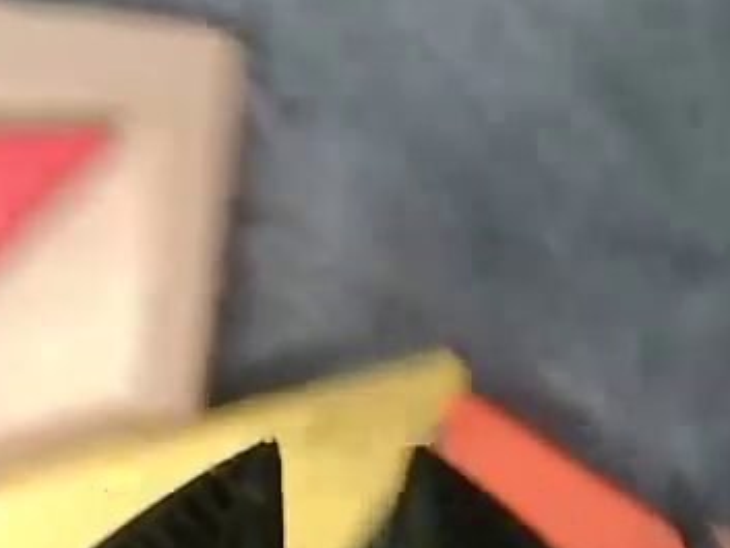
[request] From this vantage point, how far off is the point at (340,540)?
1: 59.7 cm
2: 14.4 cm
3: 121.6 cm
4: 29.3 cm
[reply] 2
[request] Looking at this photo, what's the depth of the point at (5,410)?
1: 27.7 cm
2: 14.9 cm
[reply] 2
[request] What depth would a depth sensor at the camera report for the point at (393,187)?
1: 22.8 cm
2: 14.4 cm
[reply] 2
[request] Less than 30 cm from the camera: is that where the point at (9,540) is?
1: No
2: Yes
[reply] 2
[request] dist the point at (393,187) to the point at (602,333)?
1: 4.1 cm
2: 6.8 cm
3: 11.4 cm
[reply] 1
